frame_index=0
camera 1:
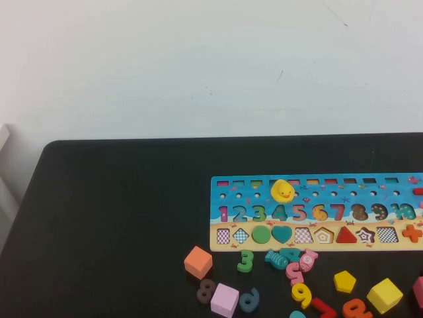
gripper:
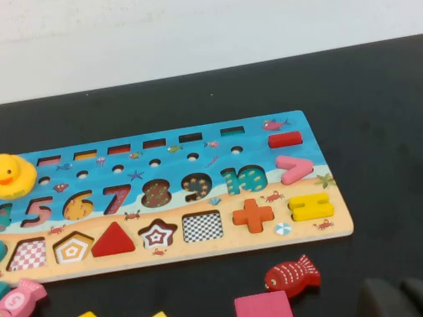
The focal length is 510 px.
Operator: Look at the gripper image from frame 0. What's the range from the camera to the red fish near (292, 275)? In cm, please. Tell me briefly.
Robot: Around 37.0 cm.
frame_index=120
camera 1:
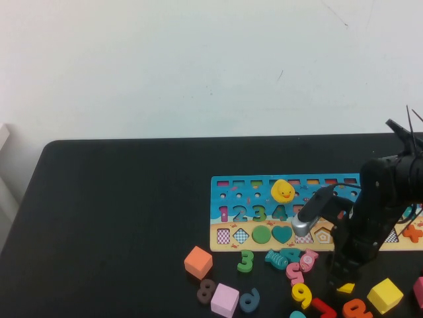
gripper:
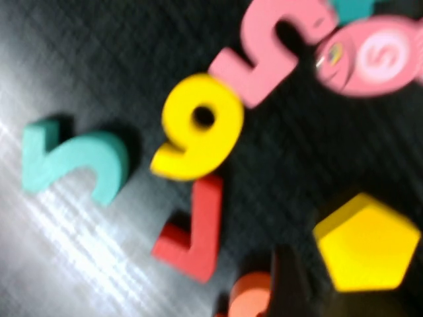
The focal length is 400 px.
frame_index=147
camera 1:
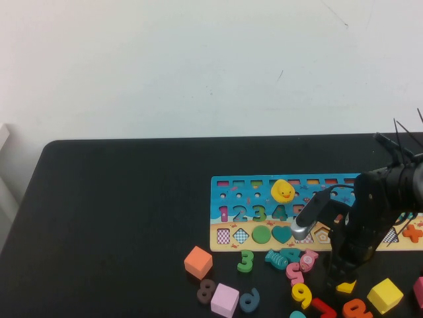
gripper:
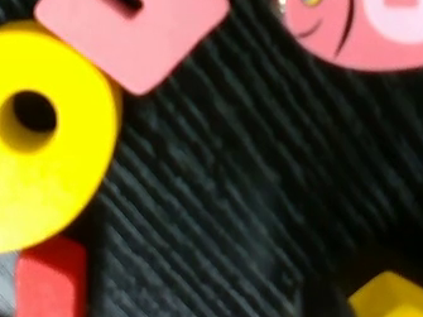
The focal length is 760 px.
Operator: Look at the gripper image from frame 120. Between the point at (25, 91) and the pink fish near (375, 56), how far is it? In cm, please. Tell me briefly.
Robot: Looks like 12.5 cm.
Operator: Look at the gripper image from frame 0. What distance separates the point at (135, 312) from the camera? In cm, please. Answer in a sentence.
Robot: It's roughly 37.4 cm from the lens.
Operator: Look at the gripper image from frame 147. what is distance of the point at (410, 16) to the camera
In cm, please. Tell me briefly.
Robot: Depth: 10.6 cm.
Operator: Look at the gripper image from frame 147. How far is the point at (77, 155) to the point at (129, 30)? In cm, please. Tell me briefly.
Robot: 2.1 cm or so.
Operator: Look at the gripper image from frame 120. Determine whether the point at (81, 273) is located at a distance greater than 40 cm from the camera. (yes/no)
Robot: no
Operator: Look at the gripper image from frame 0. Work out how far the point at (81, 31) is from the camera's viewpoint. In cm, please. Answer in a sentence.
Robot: It's roughly 63.6 cm from the lens.
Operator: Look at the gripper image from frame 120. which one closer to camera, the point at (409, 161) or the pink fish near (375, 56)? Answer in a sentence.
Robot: The pink fish near (375, 56) sits closer.
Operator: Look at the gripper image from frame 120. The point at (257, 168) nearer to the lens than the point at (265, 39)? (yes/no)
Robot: no
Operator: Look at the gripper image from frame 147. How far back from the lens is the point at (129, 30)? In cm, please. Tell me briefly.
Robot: 10.9 cm from the camera.
